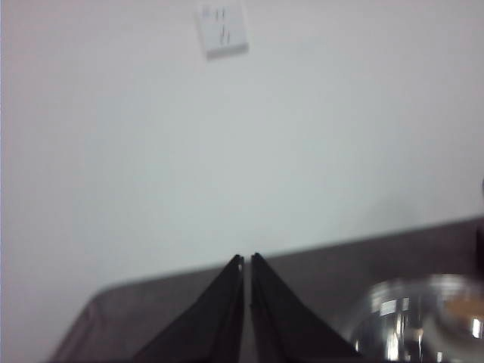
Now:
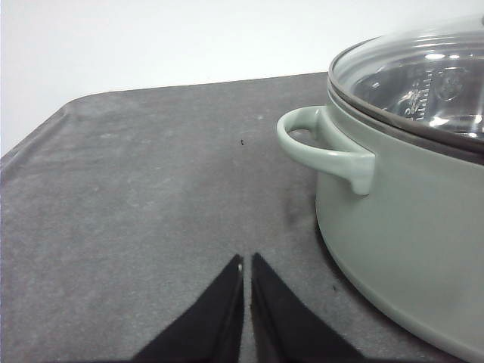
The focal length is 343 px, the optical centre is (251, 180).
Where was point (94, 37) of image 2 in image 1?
[117, 242]
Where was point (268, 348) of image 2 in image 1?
on the gripper
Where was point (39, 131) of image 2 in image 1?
[69, 344]
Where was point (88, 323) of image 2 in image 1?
out of view
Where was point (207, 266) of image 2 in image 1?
out of view
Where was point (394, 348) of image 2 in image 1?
out of view
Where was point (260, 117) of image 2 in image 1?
hidden
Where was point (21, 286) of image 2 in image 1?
out of view
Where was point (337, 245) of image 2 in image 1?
out of view
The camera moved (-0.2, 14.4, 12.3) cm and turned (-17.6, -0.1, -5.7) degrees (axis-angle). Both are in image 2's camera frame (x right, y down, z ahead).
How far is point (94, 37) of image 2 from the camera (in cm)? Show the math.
Match in image 1: (117, 242)
Lens distortion: small
Without the rotation = (117, 242) rotated by (17.6, 0.1, 5.7) degrees = (118, 122)
Disparity in y = 122 − 37 = 85 px
Pixels from centre = 122 − 180 = -58 px
Depth = (focal length × move down − pixels from centre × move ahead) ÷ disparity = (343 × 14.4 − (-58) × 12.3) ÷ 85 = (4939.2 − (-713.4)) ÷ 85 = 5652.6 ÷ 85 = 66.5 cm
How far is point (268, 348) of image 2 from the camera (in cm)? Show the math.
Match in image 1: it moves with the camera, so can't triangulate
Depth ≈ 8.5 cm
